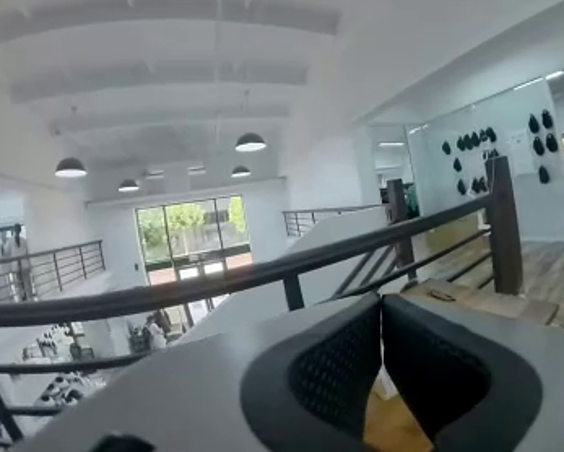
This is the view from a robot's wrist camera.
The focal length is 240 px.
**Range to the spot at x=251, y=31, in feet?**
10.0 feet

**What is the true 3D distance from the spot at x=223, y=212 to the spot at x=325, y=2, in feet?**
18.1 feet

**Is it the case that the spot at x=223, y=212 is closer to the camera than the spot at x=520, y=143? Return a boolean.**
false

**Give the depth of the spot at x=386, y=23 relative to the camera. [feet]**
6.4 feet

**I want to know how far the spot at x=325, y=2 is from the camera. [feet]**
8.0 feet

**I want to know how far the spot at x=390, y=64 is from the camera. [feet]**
6.8 feet

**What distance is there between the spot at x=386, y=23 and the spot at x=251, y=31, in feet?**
6.6 feet

